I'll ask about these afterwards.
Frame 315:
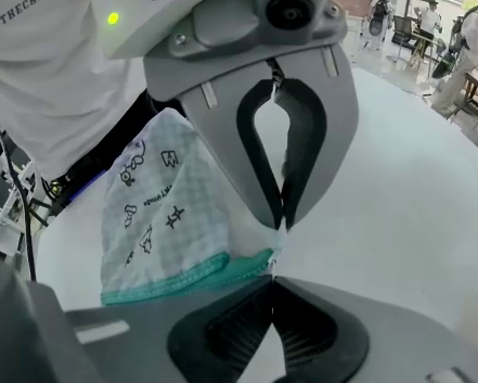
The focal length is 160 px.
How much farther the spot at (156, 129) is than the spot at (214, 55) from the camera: 7cm.
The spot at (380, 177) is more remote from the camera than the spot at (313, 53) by 4cm.
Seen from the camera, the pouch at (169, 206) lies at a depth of 13cm.
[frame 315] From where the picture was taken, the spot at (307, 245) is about 11cm away.
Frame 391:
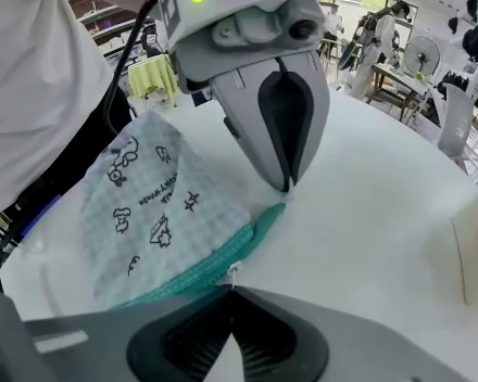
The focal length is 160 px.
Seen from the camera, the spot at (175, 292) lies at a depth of 9cm.
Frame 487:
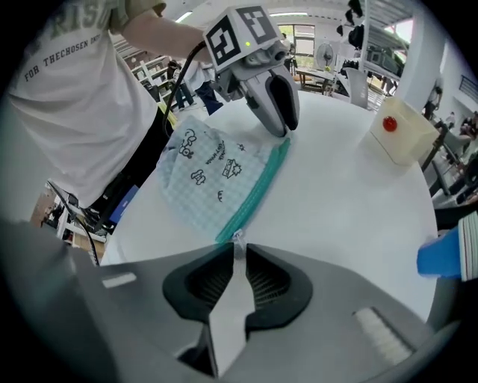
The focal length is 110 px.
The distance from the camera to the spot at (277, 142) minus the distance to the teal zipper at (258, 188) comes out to 6cm.
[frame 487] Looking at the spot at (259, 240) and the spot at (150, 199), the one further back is the spot at (150, 199).
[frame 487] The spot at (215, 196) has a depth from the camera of 13cm.
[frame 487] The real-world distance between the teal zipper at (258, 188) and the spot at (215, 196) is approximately 5cm.
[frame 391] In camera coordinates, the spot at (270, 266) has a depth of 11cm.
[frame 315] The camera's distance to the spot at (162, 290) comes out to 11cm.
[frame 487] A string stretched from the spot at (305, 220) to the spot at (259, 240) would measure 5cm.
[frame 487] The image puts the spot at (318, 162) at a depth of 14cm.
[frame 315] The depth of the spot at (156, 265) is 12cm.
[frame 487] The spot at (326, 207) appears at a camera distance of 11cm.
